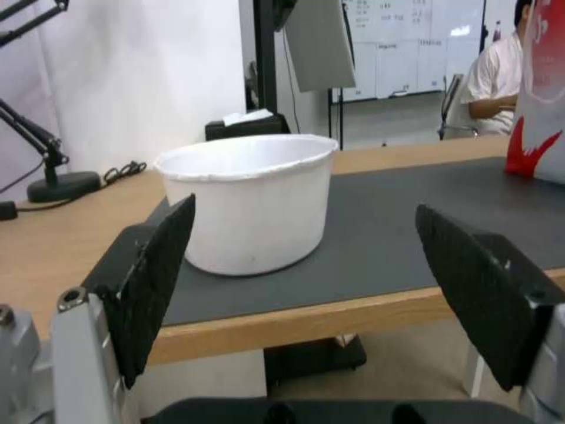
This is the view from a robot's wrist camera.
Relative to the camera, the surface at x=66, y=224 sits at a depth of 0.51 metres.
Comparing the surface at x=436, y=29 and the surface at x=274, y=231, the more distant object is the surface at x=436, y=29.
Between the surface at x=322, y=191 and the surface at x=283, y=103, the object deeper in the scene is the surface at x=283, y=103.
distance from the surface at x=66, y=224 to the surface at x=274, y=231 is roughly 0.43 metres
Relative to the camera, the surface at x=221, y=116 sits at a depth of 0.86 metres.
Between the surface at x=221, y=116 and the surface at x=283, y=103, the distance is 2.24 metres.
The Euclidean distance from the surface at x=13, y=194 to the surface at x=322, y=191 measures 0.93 metres.
Along the camera's viewing axis, the surface at x=13, y=194 is 0.80 metres out.
